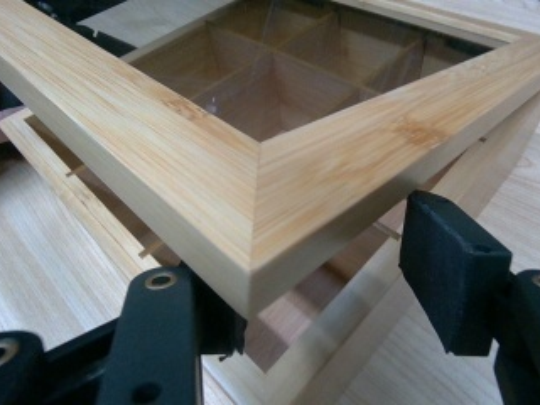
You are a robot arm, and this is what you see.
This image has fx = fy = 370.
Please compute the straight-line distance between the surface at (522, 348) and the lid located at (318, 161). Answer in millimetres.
54
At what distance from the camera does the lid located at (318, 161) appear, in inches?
3.3
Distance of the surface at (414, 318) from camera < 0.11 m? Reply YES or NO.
NO
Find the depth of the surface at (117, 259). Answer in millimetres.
148
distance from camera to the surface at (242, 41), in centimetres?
25.0
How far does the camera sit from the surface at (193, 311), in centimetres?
6.3
